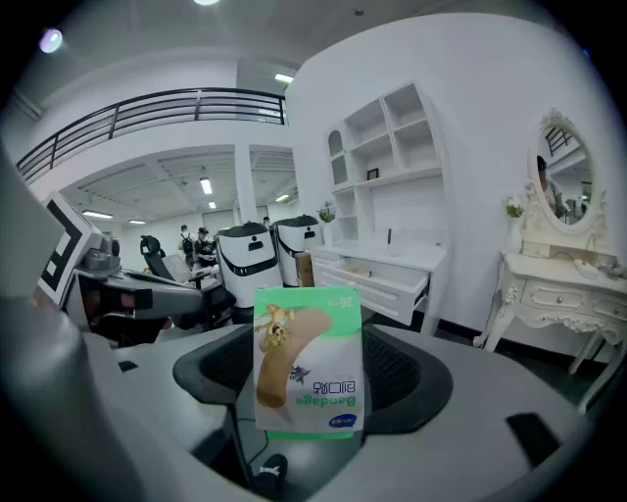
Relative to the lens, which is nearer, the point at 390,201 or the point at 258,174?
the point at 390,201

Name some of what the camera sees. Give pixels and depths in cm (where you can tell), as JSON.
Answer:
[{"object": "bandage box", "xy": [309, 363], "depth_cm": 7.3}, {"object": "open drawer", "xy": [387, 279]}]

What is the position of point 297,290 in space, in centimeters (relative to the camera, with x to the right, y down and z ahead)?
(-0.9, 2.4, 8.9)

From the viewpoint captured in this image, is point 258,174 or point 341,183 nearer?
point 341,183

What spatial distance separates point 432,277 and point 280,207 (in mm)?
4941

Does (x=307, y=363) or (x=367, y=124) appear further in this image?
(x=367, y=124)

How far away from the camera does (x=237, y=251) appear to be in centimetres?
131.1

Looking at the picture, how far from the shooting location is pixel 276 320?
0.270 feet

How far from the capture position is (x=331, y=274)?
0.809 metres

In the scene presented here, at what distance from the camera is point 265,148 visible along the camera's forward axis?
213.6 cm

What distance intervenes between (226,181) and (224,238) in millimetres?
3171

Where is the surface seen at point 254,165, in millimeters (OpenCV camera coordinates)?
(-1241, -1861, 2786)

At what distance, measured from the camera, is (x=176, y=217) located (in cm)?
408.7

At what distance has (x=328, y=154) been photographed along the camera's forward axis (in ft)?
4.323

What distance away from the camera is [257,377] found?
7.1cm

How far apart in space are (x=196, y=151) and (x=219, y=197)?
123.12 inches

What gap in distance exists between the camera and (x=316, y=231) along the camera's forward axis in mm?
1850

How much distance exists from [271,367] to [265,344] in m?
0.014
